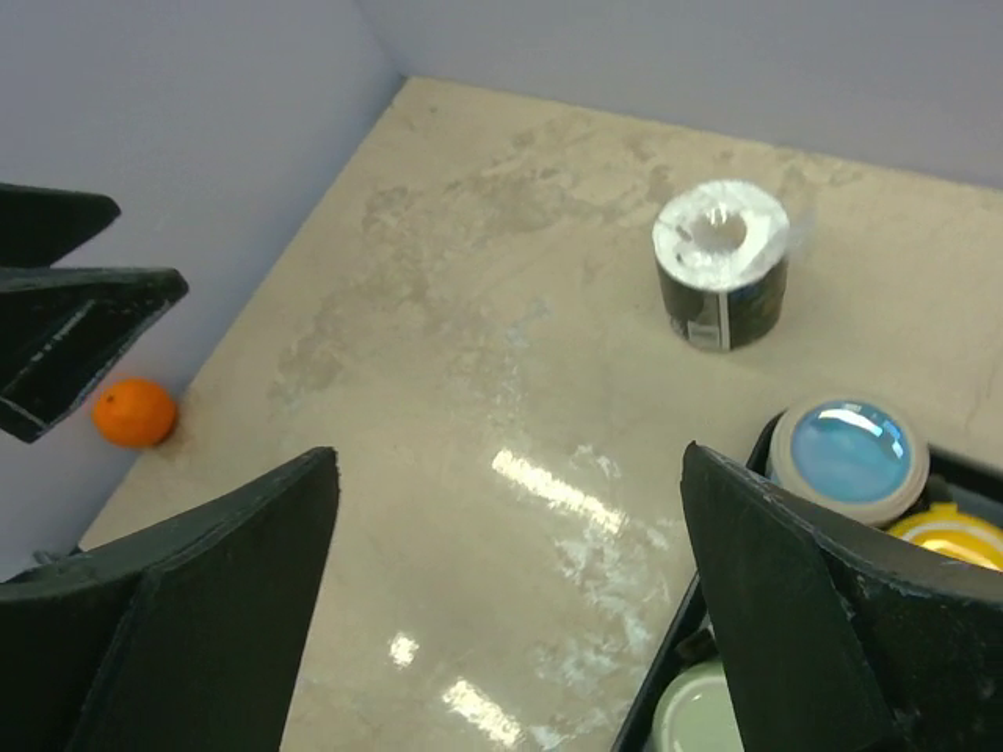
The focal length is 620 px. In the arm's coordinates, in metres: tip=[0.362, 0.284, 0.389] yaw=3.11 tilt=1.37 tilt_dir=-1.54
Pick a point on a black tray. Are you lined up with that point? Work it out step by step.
Black tray: at (977, 484)
Where the gripper would land if it went straight down: (668, 627)
Error right in the image ≈ 0.222 m
Error up in the image ≈ 0.082 m
Image right, in the arm's axes = (cos(yaw), sin(yaw)) = (cos(3.11), sin(3.11)) = (-1.000, 0.032)
Image up, in the arm's axes = (-sin(yaw), cos(yaw)) = (-0.032, -1.000)
Move = error right * image right + error up * image up = 0.222 * (-1.000, 0.032) + 0.082 * (-0.032, -1.000) = (-0.225, -0.075) m
Goal = tip + move = (0.362, 0.284) + (-0.225, -0.075) = (0.137, 0.209) m
Length of the move = sqrt((-0.225)^2 + (-0.075)^2) = 0.237 m
Lined up (within 0.02 m)? 0.237 >= 0.02, so no
